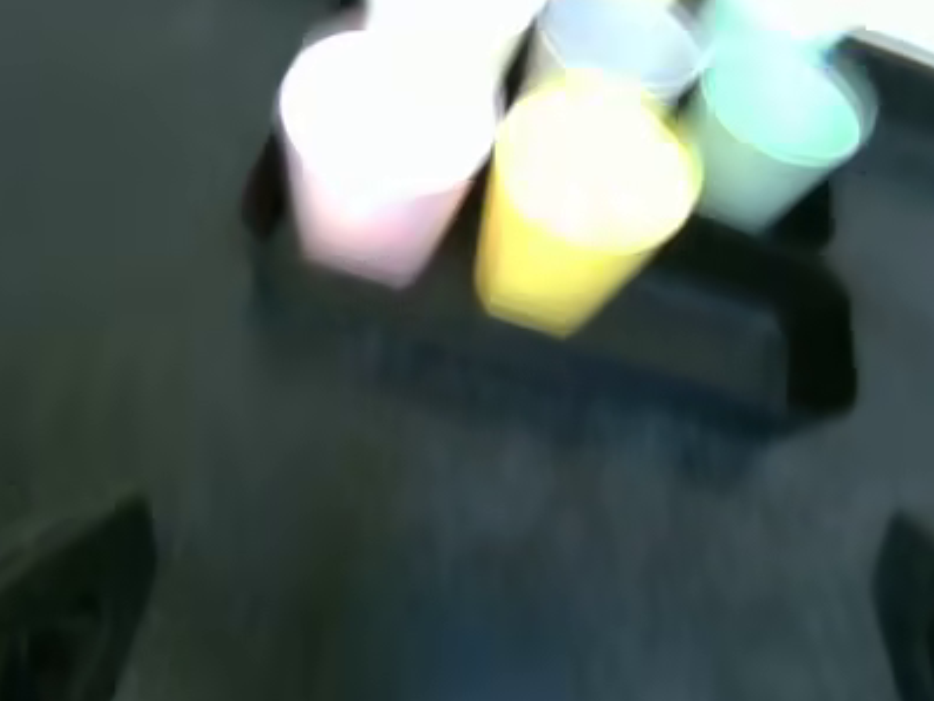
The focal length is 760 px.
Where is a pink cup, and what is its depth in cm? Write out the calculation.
Position in the image: (388, 134)
Edge pixels: (310, 257), (411, 69)
Size in the image = √((411 - 310)² + (257 - 69)²) = 213 px
Physical size ≈ 8.3 cm
Distance from the camera = focal length · physical size / size in the image = 760 · 8.3 / 213 = 29.6 cm
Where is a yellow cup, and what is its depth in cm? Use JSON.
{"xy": [597, 177], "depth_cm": 29.8}
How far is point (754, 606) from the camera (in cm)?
29.3
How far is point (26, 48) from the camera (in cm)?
37.1
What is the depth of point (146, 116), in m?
0.36
